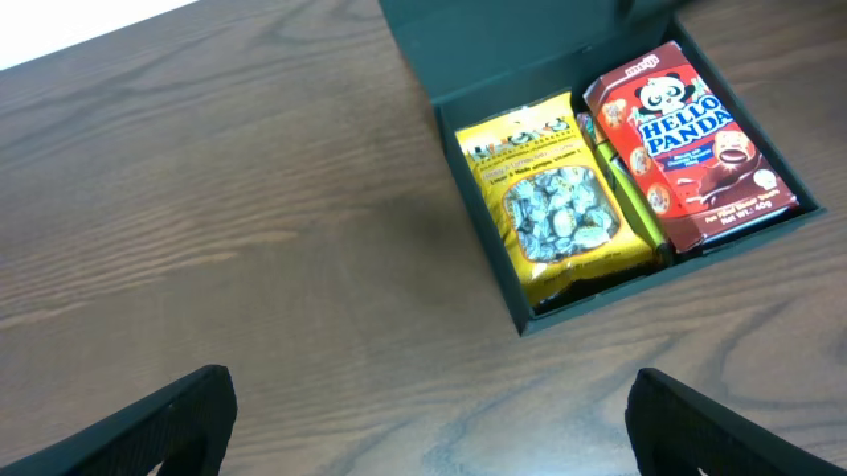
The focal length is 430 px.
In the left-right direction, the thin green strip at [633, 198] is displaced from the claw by 6 inches right.
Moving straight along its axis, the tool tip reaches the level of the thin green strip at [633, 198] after 9 inches.
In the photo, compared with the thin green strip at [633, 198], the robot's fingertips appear lower.
